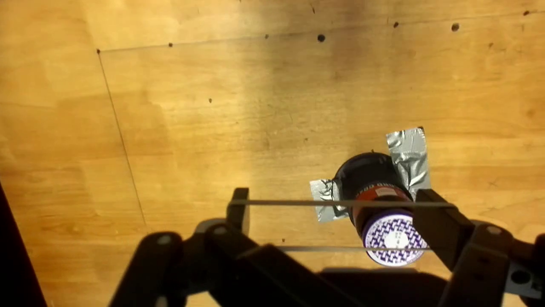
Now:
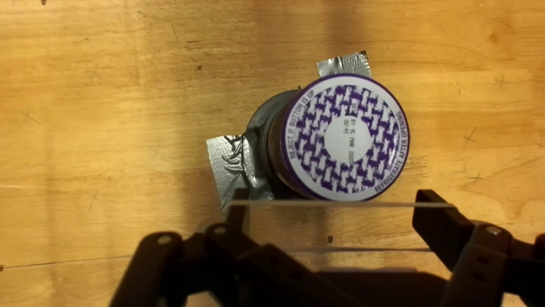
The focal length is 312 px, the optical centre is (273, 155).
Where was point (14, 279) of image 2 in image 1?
hidden
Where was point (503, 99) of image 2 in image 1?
[526, 158]
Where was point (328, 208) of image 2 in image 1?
hidden
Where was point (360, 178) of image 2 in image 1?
[401, 259]
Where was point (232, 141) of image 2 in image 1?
[326, 183]
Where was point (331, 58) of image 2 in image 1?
[397, 131]
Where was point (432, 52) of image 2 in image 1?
[475, 125]
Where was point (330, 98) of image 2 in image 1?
[390, 225]
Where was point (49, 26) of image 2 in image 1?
[214, 115]
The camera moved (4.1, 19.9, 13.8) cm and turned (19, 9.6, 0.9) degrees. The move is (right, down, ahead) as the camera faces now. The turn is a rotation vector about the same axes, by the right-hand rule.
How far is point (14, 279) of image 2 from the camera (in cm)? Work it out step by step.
Same point in image 1: hidden, so can't triangulate
Depth ≈ 27.3 cm
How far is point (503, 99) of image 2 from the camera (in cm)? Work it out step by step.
Same point in image 1: (526, 158)
Lens distortion: small
Without the rotation = (526, 158) rotated by (-19, -9.6, -0.9) degrees = (460, 256)
Parallax in y = 256 − 99 = 157 px
Pixels from centre = 256 − 155 = 101 px
Depth = (focal length × move down − pixels from centre × move ahead) ÷ parallax = (312 × 19.9 − 101 × 13.8) ÷ 157 = (6208.8 − 1393.8) ÷ 157 = 4815 ÷ 157 = 30.7 cm
